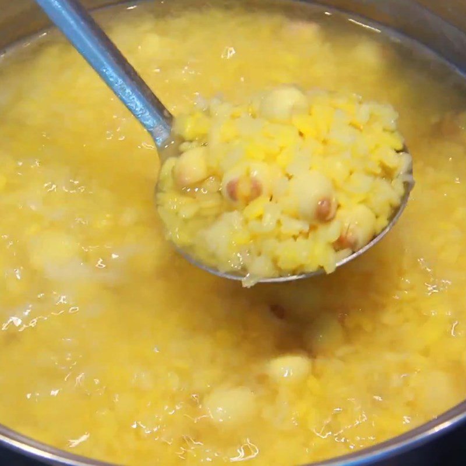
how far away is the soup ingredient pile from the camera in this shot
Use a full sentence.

The camera sees the soup ingredient pile at a depth of 0.302 meters.

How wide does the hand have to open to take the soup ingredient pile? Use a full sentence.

From the image, the width of the soup ingredient pile is estimated at 0.087 meters.

